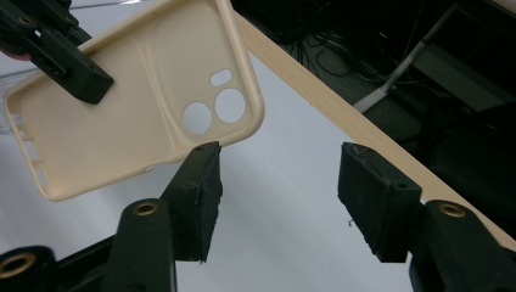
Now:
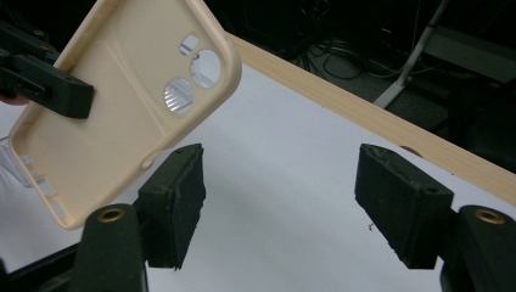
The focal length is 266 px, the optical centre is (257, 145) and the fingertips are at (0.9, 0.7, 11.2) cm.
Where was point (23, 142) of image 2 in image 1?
[17, 102]
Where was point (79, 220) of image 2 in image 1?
[63, 195]
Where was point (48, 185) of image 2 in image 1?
[35, 150]
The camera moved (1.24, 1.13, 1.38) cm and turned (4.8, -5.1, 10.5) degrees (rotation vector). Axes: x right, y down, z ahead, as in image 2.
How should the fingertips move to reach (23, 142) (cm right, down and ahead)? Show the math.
Same point in image 1: (17, 102)
Lens distortion: small
With the camera's turn undone = (17, 102) rotated by (-4.8, 5.1, -10.5) degrees = (56, 166)
Parallax in x = 56 - 23 = 33 px
Pixels from centre = 56 - 257 = -201 px
Depth = (focal length * move right - pixels from centre * move ahead) / parallax = (266 * 1.24 - (-201) * 1.38) / 33 = (329.84 - (-277.38)) / 33 = 607.22 / 33 = 18.4 cm
Right of the camera: about -16.4 cm
Down from the camera: about -0.2 cm
Offset = (right, down, depth) - fingertips = (-16.4, -0.2, 18.4) - (0.9, 0.7, 11.2) = (-17.3, -0.9, 7.2) cm
Between the fingers? no
